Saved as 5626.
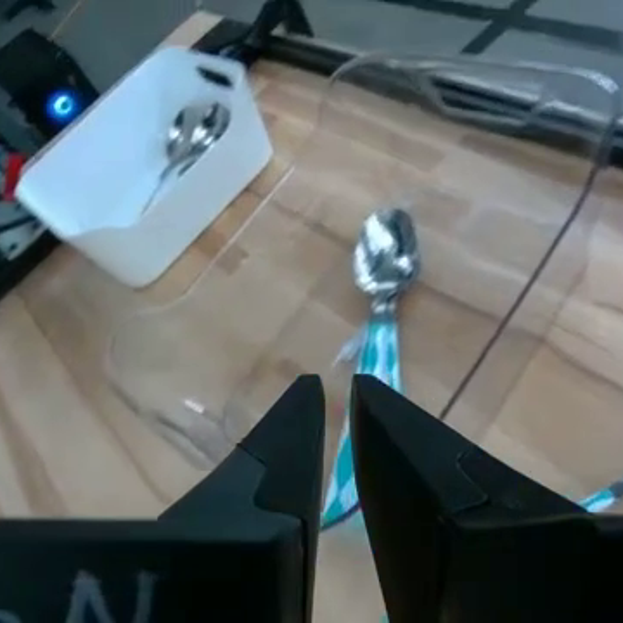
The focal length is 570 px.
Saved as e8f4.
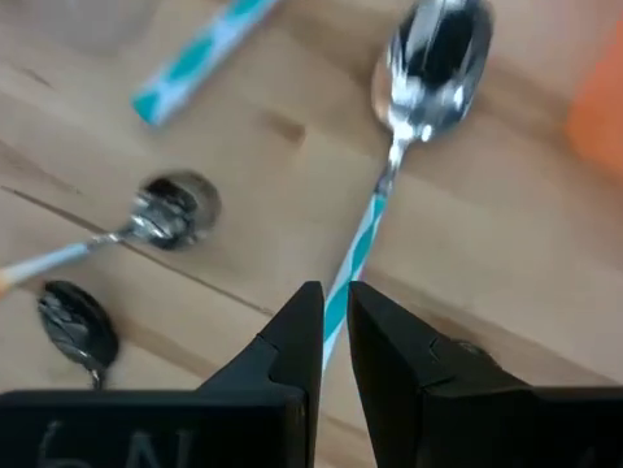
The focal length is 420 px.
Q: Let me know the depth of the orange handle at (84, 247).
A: 20.3 cm
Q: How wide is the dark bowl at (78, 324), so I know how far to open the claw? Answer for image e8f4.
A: 2.7 cm
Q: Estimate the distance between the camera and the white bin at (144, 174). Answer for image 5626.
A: 56.0 cm
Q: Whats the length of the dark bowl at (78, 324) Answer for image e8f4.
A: 4.9 cm
